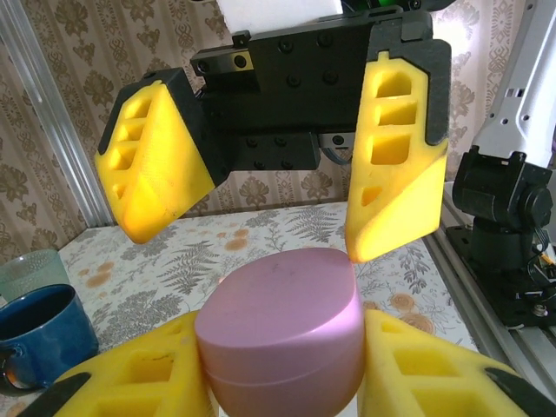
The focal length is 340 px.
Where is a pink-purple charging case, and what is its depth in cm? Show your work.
Location: (281, 326)
Endpoints: (195, 332), (363, 332)
Apparent size = 363 − 195 = 168 px
True size ≈ 3.6 cm
Distance = focal length × true size / apparent size = 340 × 3.6 / 168 = 7.3 cm
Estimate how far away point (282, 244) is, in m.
0.576
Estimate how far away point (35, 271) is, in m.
0.423
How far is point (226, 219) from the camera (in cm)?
70.4
